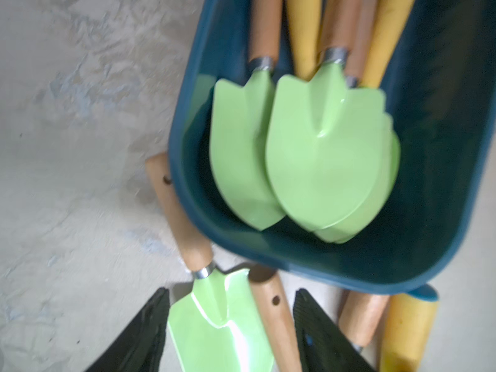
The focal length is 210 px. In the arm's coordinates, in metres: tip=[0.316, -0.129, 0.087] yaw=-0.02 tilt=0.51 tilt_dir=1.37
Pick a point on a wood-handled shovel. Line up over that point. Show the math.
Wood-handled shovel: at (220, 322)
Spot straight below the gripper: (227, 252)
Error right in the picture ≈ -0.006 m
Error up in the picture ≈ -0.051 m
Picture right, in the arm's axes = (cos(yaw), sin(yaw)) = (cos(-0.02), sin(-0.02)) = (1.000, -0.020)
Picture up, in the arm's axes = (-sin(yaw), cos(yaw)) = (0.020, 1.000)
Move = error right × picture right + error up × picture up = -0.006 × (1.000, -0.020) + (-0.051) × (0.020, 1.000) = (-0.007, -0.051) m
Target = tip + move = (0.316, -0.129) + (-0.007, -0.051) = (0.309, -0.180) m
Length of the move = √((-0.007)² + (-0.051)²) = 0.051 m
Lined up before moving (within 0.02 m)? 0.051 ≥ 0.02, so no
